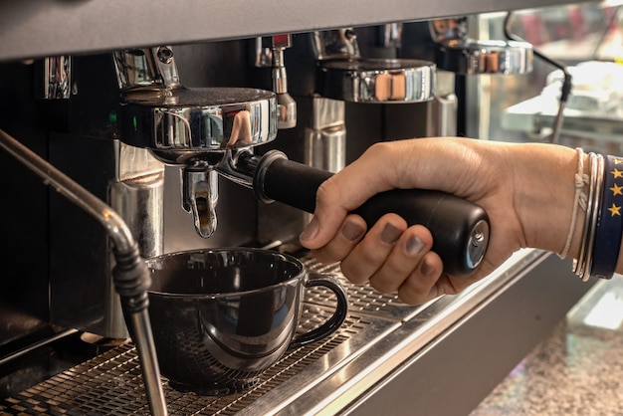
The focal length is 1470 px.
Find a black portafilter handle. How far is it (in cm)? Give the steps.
Pixel: (408, 204)
Endpoints: (255, 170), (488, 240)
Size in pixels = sqrt((488 - 255)^2 + (240 - 170)^2) = 243 px
Real size ≈ 13.1 cm
Depth = focal length * real size / size in pixels = 1470 * 13.1 / 243 = 79.2 cm
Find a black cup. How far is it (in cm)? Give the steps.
Pixel: (230, 315)
Endpoints: (154, 333), (343, 290)
Size in pixels = sqrt((343 - 154)^2 + (333 - 290)^2) = 194 px
Real size ≈ 10.5 cm
Depth = focal length * real size / size in pixels = 1470 * 10.5 / 194 = 79.6 cm
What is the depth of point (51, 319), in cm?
94.1
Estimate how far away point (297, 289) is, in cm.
80.3
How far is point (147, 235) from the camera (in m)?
0.898
